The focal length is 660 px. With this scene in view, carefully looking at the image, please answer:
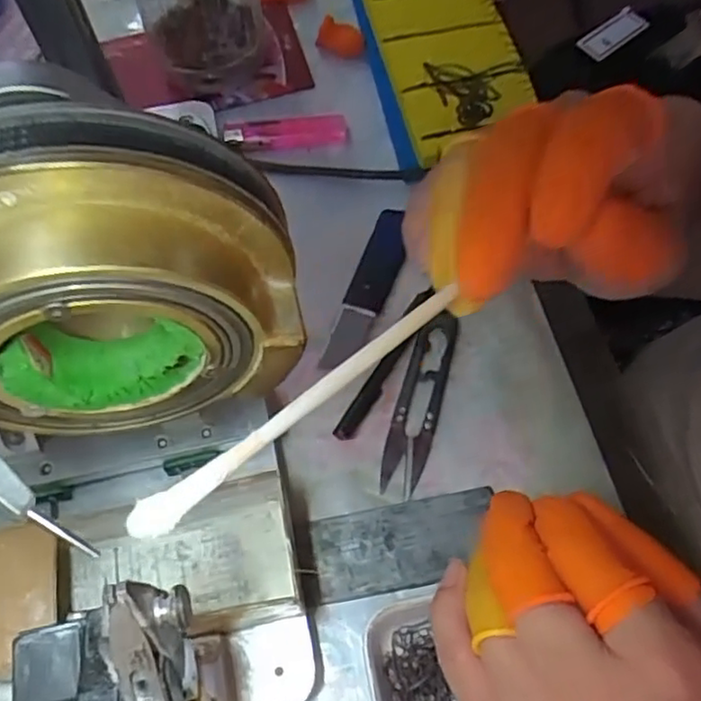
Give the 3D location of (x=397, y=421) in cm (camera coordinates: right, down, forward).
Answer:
(2.3, 3.6, 33.3)

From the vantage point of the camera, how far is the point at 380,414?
33.7 cm

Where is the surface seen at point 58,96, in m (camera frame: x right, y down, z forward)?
(-0.072, -0.062, 0.161)

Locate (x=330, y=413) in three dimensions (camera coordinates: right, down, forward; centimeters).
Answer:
(-1.0, 3.2, 33.9)

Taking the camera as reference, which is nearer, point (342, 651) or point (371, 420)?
point (342, 651)

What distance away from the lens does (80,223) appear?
0.535 ft

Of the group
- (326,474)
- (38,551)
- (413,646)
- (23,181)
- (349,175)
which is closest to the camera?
(23,181)

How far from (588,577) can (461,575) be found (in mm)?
47

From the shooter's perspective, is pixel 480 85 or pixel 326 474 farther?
pixel 480 85

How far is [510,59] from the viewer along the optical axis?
0.415 metres

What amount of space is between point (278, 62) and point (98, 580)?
348 mm

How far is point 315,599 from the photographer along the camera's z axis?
0.297 metres

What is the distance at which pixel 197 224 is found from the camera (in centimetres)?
17.8

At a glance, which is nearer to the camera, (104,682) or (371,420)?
(104,682)

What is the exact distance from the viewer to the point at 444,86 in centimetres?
40.3

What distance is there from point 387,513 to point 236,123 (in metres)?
0.261

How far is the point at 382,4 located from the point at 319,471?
0.305 meters

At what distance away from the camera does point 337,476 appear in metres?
0.325

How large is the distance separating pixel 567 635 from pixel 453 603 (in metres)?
0.041

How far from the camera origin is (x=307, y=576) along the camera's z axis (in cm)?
30.0

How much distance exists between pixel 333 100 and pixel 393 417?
22.0 cm

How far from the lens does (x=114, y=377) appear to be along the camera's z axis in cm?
21.3

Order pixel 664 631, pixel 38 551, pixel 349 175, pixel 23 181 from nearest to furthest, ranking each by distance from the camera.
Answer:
pixel 23 181, pixel 664 631, pixel 38 551, pixel 349 175
